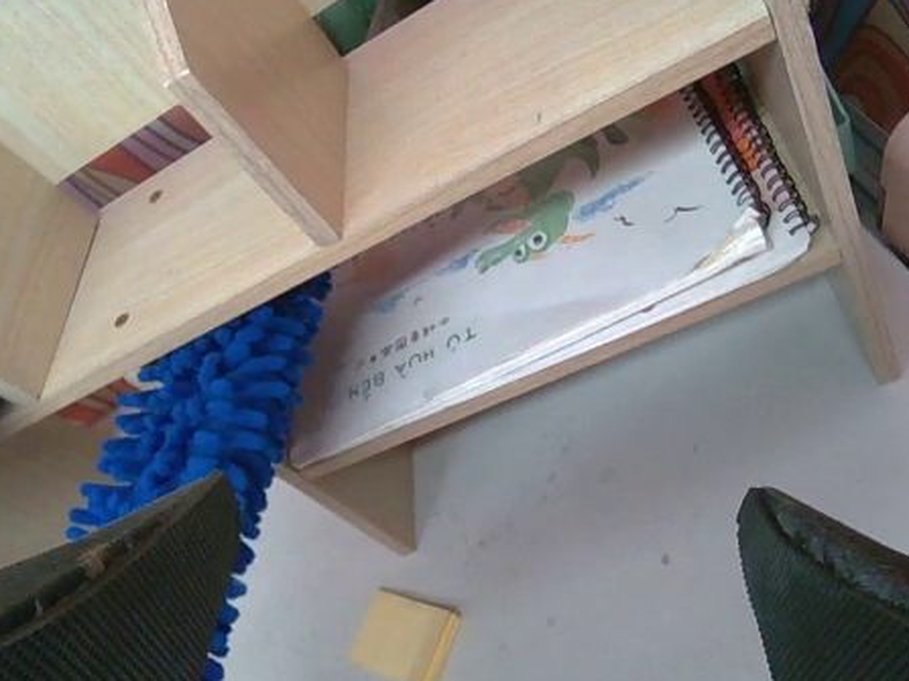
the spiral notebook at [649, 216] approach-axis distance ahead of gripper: 251 millimeters
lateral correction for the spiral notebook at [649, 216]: right by 76 millimeters
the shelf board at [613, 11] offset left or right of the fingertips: right by 46 millimeters
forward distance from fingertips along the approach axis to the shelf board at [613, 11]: 244 millimeters
